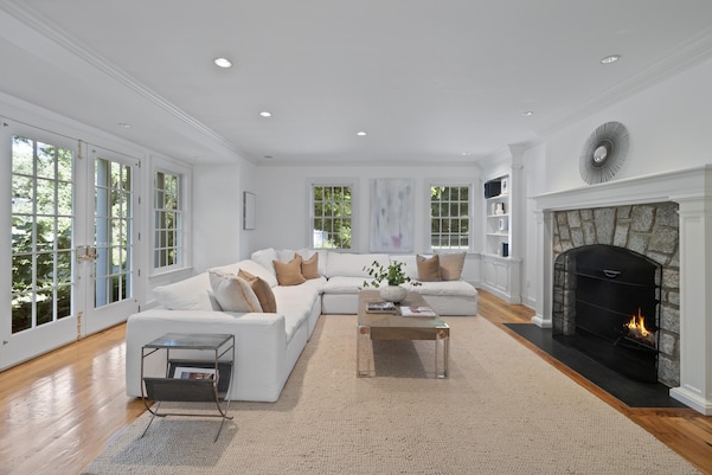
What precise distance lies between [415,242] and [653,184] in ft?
14.7

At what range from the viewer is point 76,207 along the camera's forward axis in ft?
12.4

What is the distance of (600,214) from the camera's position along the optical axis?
3.50 metres

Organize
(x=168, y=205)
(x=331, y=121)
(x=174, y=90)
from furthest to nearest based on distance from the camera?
(x=168, y=205) → (x=331, y=121) → (x=174, y=90)

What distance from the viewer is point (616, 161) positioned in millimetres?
3264

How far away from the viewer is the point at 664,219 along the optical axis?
109 inches

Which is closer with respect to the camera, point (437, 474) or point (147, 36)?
point (437, 474)

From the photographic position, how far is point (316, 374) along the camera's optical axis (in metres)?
2.94

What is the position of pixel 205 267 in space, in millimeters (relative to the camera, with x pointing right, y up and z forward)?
(-2503, -490, 5958)

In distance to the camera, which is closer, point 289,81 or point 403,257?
point 289,81

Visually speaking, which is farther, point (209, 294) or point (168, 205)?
point (168, 205)

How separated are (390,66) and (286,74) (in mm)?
875

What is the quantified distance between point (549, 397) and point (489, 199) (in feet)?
15.0

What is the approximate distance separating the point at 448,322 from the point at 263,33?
3731mm

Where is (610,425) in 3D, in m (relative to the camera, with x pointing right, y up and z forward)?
(1.56, -1.15, 2.23)

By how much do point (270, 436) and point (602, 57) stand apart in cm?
351

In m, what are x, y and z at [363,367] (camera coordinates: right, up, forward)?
(0.06, -1.12, 3.11)

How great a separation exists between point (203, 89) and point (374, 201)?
4.16m

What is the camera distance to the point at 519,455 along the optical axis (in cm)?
193

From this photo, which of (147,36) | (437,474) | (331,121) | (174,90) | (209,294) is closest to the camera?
(437,474)

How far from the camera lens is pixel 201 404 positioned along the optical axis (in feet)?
8.00

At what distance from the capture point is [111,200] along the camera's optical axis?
4.27 m

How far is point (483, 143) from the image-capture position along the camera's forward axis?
5.49 meters
